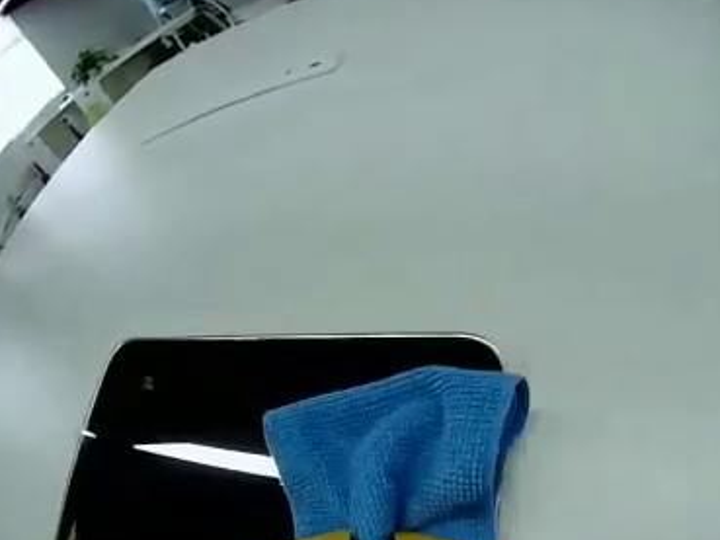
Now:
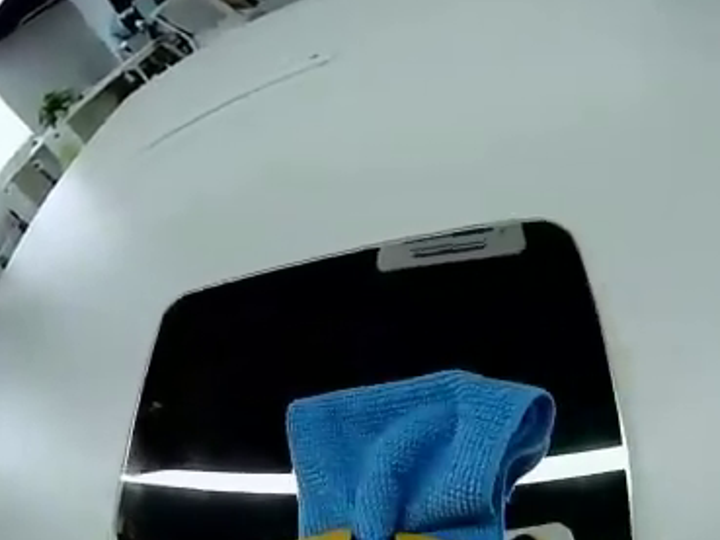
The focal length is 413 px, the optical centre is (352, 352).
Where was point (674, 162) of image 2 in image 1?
[685, 264]
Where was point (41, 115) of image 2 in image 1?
[74, 72]
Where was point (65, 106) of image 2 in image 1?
[99, 65]
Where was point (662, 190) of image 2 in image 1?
[660, 303]
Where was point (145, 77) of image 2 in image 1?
[182, 44]
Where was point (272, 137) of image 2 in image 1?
[254, 160]
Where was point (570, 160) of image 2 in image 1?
[558, 248]
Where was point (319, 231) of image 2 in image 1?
[267, 294]
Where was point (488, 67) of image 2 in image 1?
[497, 104]
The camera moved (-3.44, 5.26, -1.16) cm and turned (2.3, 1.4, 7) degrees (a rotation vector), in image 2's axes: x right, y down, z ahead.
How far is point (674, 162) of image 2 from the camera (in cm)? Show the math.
Match in image 1: (685, 264)
Lens distortion: too large to triangulate
Depth ≈ 15.9 cm
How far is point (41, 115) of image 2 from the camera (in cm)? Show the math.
Match in image 1: (74, 72)
Lens distortion: too large to triangulate
Depth ≈ 313.6 cm
